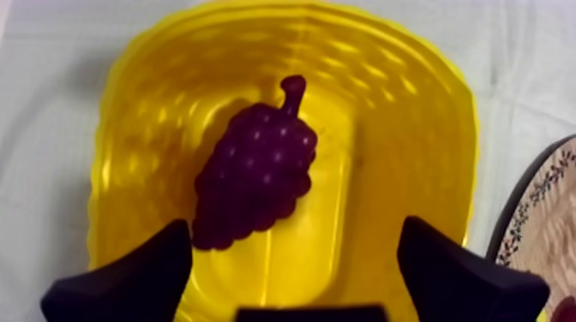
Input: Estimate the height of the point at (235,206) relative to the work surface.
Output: 5.2cm
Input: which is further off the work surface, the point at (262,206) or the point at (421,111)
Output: the point at (421,111)
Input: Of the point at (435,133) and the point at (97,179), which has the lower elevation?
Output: the point at (435,133)
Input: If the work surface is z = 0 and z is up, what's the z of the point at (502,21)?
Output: 0.0cm
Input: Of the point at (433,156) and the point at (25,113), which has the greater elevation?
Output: the point at (433,156)
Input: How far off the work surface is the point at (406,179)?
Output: 5.1cm
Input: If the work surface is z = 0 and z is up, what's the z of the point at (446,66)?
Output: 11.0cm
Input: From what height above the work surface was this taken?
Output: 25.9cm
